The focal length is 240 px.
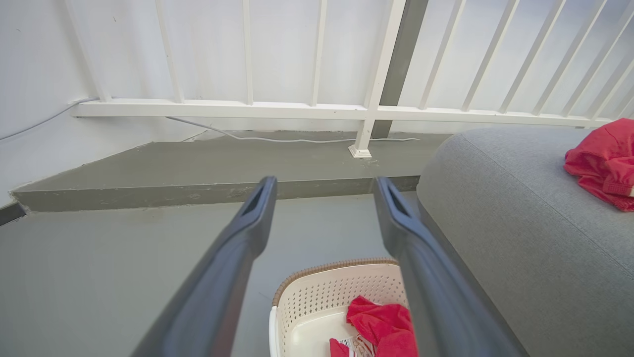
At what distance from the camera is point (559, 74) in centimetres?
92.8

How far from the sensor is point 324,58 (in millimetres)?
888

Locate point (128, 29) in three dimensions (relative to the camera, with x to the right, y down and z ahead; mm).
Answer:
(-497, -375, 618)

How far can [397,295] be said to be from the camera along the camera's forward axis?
19.26 inches

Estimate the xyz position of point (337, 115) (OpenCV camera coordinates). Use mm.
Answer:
(69, -176, 768)

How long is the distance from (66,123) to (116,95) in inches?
5.40

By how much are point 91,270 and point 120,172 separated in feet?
0.89

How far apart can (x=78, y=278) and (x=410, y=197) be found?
2.977 feet

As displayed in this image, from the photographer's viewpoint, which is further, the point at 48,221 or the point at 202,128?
the point at 202,128

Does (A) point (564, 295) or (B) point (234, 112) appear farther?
(B) point (234, 112)

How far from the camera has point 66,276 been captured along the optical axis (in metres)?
0.50

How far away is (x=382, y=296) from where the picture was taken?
51.0cm

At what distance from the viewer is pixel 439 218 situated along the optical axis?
1.938ft

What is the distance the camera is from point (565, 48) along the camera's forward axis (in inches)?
36.22

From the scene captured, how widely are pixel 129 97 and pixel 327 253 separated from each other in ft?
2.33

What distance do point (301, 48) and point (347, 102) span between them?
0.927 ft

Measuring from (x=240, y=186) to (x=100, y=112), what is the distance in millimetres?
407

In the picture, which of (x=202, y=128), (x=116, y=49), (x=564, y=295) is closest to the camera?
(x=564, y=295)

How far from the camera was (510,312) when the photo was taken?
419 millimetres

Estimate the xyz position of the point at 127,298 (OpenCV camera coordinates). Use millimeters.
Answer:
(-390, 263, 484)

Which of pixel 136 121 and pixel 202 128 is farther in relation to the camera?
pixel 202 128

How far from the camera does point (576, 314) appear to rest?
1.061 ft

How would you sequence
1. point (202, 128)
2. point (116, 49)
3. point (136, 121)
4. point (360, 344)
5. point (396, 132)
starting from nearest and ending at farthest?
point (360, 344)
point (116, 49)
point (136, 121)
point (202, 128)
point (396, 132)
